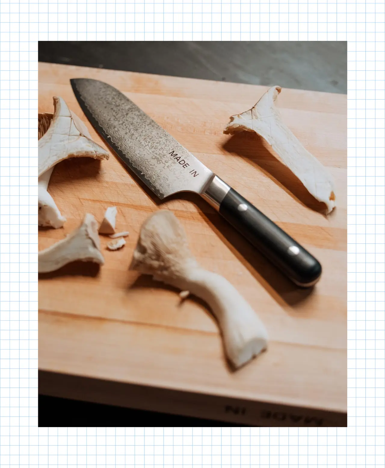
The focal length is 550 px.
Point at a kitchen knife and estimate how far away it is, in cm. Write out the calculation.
Pixel: (185, 175)
Endpoints: (70, 82), (318, 278)
Size in pixels = √((318 - 70)² + (278 - 82)²) = 316 px
Actual size ≈ 27.0 cm
Depth = focal length · actual size / size in pixels = 550 · 27.0 / 316 = 47.0 cm
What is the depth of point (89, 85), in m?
0.525
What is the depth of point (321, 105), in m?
0.529
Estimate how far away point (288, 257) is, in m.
0.415
